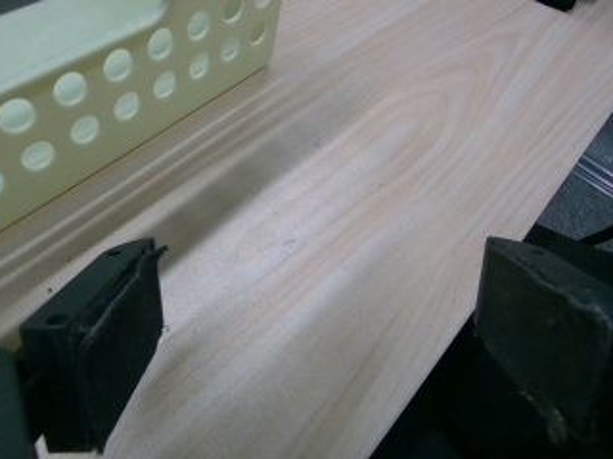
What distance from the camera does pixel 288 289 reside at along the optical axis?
129 mm

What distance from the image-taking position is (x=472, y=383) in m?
0.267

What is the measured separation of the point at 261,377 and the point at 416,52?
17.1cm

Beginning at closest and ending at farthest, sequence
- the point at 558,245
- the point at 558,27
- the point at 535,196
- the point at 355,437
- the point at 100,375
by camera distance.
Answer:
the point at 100,375, the point at 355,437, the point at 535,196, the point at 558,27, the point at 558,245

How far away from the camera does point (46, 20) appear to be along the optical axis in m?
0.172

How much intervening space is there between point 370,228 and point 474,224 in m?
0.041

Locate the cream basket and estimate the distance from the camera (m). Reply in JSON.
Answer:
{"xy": [75, 106], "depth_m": 0.111}

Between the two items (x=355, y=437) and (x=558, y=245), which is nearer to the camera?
(x=355, y=437)

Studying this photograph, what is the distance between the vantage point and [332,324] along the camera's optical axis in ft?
0.414

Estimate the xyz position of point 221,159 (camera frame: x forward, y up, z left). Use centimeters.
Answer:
(15.0, 2.5, 3.1)

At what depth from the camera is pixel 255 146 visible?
157 millimetres

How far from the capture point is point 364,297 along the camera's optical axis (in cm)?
13.3

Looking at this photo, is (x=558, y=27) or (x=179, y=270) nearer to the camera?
(x=179, y=270)

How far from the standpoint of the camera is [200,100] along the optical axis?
0.155 meters

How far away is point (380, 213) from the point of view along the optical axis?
15.1cm

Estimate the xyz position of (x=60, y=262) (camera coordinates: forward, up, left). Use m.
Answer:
(0.120, -0.010, 0.073)

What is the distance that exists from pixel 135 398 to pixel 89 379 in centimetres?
5.1

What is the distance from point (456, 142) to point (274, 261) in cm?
9.8
